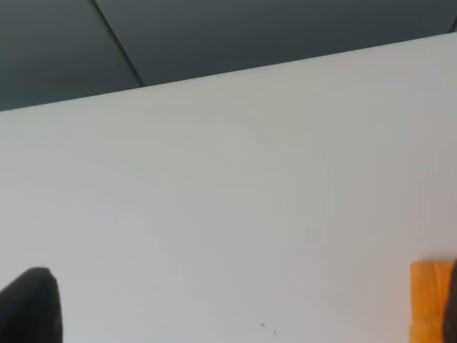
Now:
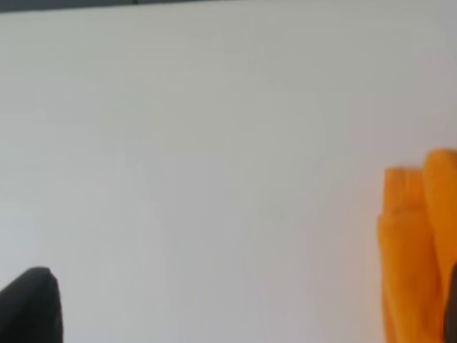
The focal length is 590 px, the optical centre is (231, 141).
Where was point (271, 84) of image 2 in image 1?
[274, 168]
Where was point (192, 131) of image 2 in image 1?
[187, 228]
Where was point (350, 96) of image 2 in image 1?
[364, 175]
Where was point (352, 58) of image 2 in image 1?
[363, 131]
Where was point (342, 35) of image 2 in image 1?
[350, 106]
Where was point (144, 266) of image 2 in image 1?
out of view
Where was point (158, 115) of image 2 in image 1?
[149, 213]
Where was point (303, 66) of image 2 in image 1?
[308, 145]
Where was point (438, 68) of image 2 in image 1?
out of view
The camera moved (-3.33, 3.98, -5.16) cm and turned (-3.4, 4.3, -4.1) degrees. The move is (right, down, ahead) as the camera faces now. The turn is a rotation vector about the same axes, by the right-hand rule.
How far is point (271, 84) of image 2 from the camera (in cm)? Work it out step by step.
Same point in image 1: (274, 168)
Lens distortion: small
Without the rotation = (274, 168) rotated by (3.4, -4.3, 4.1) degrees = (229, 134)
Parallax in y = 134 - 84 = 50 px
Pixels from centre = 134 - 141 = -7 px
Depth = (focal length * move down - pixels from centre * move ahead) / parallax = (590 * 3.98 - (-7) * (-5.16)) / 50 = (2348.2 - 36.12) / 50 = 2312.08 / 50 = 46.2 cm
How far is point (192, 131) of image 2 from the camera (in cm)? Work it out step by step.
Same point in image 1: (187, 228)
Lens distortion: small
Without the rotation = (187, 228) rotated by (3.4, -4.3, 4.1) degrees = (138, 188)
Parallax in y = 188 - 131 = 57 px
Pixels from centre = 188 - 141 = 47 px
Depth = (focal length * move down - pixels from centre * move ahead) / parallax = (590 * 3.98 - 47 * (-5.16)) / 57 = (2348.2 - (-242.52)) / 57 = 2590.72 / 57 = 45.5 cm
